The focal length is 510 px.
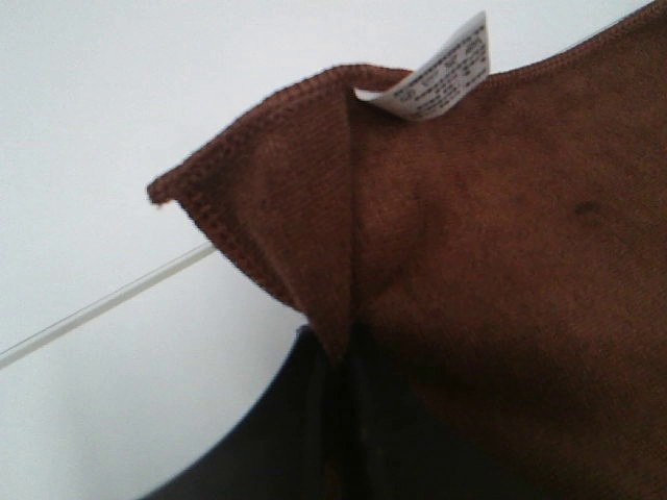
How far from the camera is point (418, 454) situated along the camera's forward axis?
0.226 feet

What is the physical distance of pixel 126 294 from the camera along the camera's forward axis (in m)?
0.192

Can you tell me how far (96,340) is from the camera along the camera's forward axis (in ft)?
0.604

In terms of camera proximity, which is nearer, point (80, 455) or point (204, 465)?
point (204, 465)

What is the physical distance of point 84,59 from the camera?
279 millimetres

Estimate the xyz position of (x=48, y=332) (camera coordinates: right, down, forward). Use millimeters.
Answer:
(-103, 38, 189)

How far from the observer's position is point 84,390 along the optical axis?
174mm

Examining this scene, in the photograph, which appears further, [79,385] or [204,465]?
[79,385]

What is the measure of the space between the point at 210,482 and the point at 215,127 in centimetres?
19.1

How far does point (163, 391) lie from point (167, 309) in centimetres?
3.0

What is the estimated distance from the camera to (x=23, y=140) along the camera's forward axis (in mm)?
251

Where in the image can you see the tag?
(438,77)

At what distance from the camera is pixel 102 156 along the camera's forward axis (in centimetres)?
23.5

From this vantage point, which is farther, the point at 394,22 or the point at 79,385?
the point at 394,22

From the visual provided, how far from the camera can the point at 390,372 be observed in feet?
0.308

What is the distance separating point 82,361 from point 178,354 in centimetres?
3.5

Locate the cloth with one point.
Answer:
[500, 241]

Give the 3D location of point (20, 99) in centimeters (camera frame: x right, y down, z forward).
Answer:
(-16.2, -6.6, 27.0)
